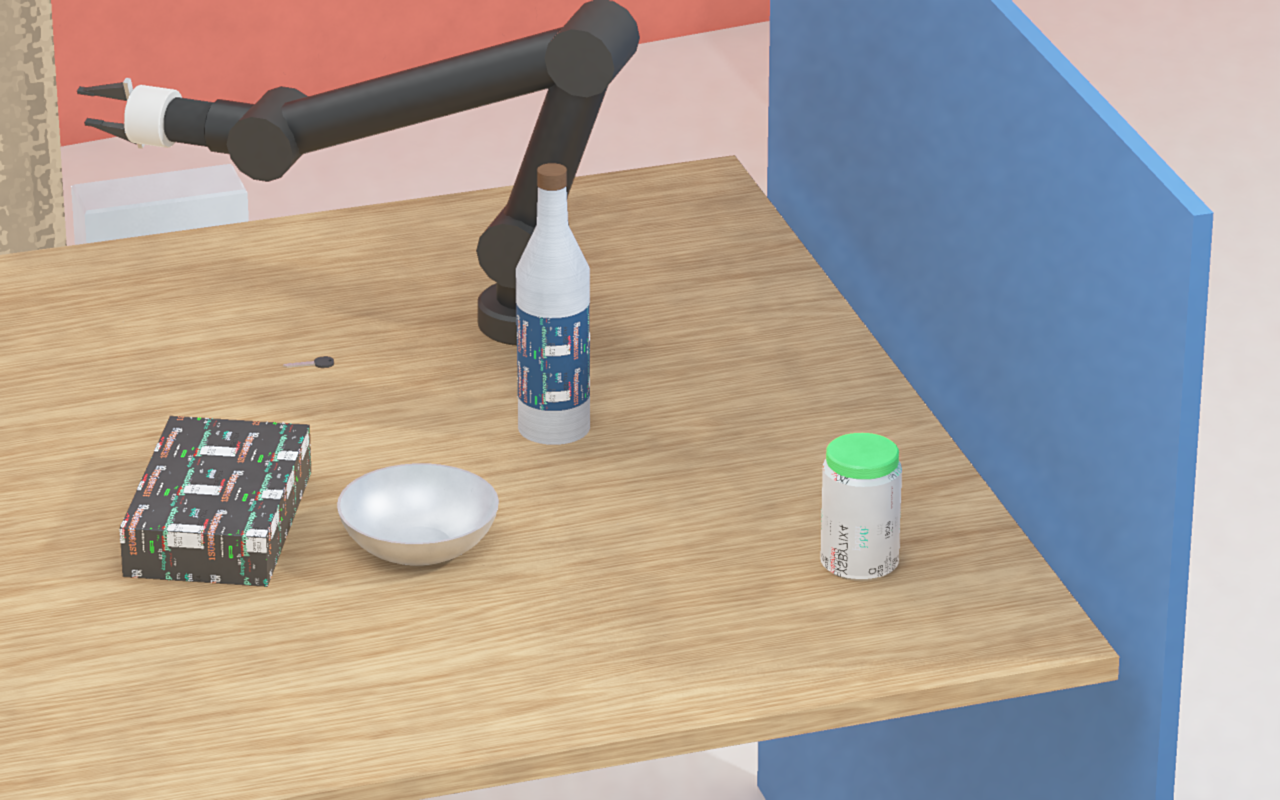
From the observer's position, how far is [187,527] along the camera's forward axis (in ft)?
15.067

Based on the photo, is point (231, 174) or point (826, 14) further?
point (231, 174)

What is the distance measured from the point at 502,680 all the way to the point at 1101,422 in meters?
0.648

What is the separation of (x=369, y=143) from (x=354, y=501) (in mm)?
2956

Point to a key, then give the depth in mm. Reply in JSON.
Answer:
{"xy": [316, 362], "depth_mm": 5011}

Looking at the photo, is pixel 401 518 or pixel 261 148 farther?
pixel 261 148

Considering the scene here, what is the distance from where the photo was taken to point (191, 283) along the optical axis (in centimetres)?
518.0

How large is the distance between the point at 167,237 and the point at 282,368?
348mm

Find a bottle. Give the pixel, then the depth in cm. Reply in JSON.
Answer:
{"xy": [553, 323], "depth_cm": 479.0}

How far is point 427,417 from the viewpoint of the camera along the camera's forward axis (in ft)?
16.109

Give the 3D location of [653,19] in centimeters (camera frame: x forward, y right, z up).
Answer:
(792.6, 2.3, 65.0)

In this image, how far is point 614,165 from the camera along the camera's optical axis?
752.0 cm

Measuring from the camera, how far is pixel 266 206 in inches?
290.80

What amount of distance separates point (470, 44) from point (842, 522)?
333.4 centimetres

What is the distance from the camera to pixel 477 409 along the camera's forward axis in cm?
492.6

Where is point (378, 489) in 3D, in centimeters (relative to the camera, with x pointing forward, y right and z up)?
(470.9, -26.5, -9.1)

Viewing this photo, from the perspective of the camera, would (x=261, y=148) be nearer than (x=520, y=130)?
Yes

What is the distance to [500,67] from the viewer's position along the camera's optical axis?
491.8 cm

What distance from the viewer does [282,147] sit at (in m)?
5.030
